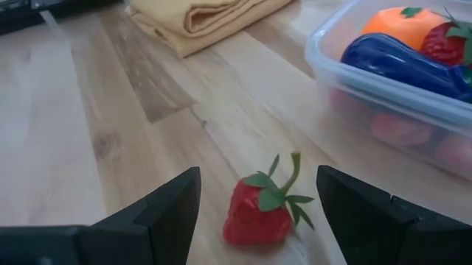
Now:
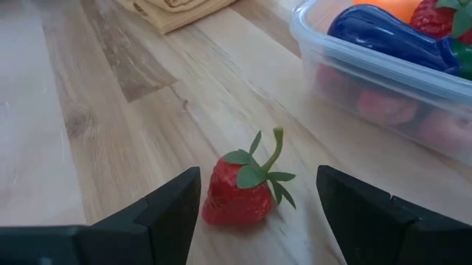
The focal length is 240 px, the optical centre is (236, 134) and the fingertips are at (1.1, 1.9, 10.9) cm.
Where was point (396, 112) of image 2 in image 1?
[410, 135]
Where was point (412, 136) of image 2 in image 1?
[429, 158]
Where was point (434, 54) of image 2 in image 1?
[446, 80]
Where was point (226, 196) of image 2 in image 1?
[246, 217]
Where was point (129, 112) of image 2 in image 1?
[151, 133]
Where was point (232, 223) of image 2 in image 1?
[252, 244]
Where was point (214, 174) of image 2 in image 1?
[234, 196]
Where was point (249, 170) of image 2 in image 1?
[269, 193]
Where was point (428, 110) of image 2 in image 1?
[444, 134]
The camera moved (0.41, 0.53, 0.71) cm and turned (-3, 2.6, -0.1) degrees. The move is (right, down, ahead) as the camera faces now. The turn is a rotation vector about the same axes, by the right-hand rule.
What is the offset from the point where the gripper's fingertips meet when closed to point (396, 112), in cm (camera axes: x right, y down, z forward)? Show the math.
Same point in image 1: (410, 135)
Lens distortion: small
With the camera's turn undone = (410, 135) rotated by (3, -2.6, 0.1) degrees = (394, 123)
Parallax in y = 123 - 112 = 11 px
Pixels from centre = 123 - 134 = -11 px
Depth = (focal length * move down - pixels from centre * move ahead) / parallax = (240 * 0.53 - (-11) * 0.71) / 11 = (127.2 - (-7.81)) / 11 = 135.01 / 11 = 12.3 cm
Right of the camera = (x - centre x) * depth / focal length = (396 - 236) * 12.3 / 240 = 8.2 cm
Down from the camera = (y - centre y) * depth / focal length = (112 - 134) * 12.3 / 240 = -1.1 cm
Offset = (right, down, depth) - fingertips = (8.2, -1.1, 12.3) - (1.1, 1.9, 10.9) = (7.1, -3.0, 1.4) cm
Between the fingers? no
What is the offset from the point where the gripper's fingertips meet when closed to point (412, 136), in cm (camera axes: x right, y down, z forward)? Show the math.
Same point in image 1: (429, 158)
Lens distortion: small
With the camera's turn undone = (429, 158) rotated by (3, -2.6, 0.1) degrees = (411, 145)
Parallax in y = 145 - 136 = 9 px, too small to triangulate
Depth by eye: about 13.4 cm
Right of the camera: about 10.0 cm
Down from the camera: about 0.1 cm
Offset = (right, down, depth) - fingertips = (10.0, 0.1, 13.4) - (1.1, 1.9, 10.9) = (8.9, -1.8, 2.5) cm
Between the fingers? no
